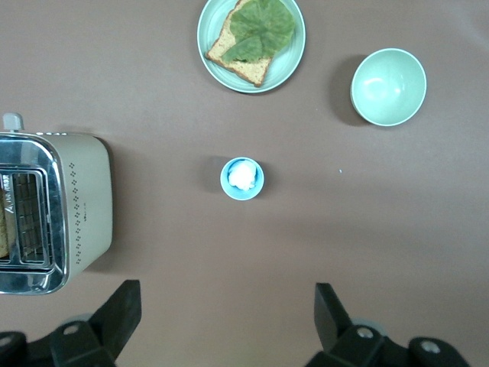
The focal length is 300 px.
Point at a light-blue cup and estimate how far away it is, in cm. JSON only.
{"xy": [387, 91], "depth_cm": 56.9}
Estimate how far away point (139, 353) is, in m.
0.676
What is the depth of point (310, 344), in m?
0.672
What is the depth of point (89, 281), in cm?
64.6
